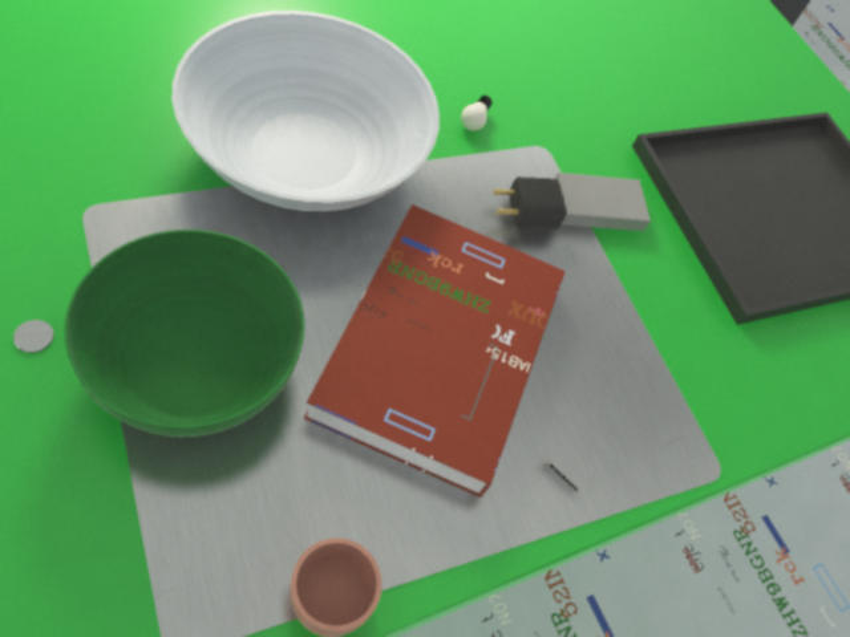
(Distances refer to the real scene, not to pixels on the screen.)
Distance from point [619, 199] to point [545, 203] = 7.3 centimetres
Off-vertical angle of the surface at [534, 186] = 88°
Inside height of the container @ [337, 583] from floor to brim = 2.5 centimetres
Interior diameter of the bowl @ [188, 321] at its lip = 12.8 centimetres
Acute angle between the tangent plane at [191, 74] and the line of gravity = 24°
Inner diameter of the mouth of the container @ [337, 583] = 4.2 centimetres
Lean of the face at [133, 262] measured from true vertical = 15°
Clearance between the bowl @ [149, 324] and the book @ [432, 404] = 1.7 centimetres
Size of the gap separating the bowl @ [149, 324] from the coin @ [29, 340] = 3.3 centimetres
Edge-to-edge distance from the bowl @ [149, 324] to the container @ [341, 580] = 7.8 centimetres
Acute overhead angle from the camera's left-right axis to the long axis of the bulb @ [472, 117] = 62°
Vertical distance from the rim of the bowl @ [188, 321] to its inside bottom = 4.7 centimetres
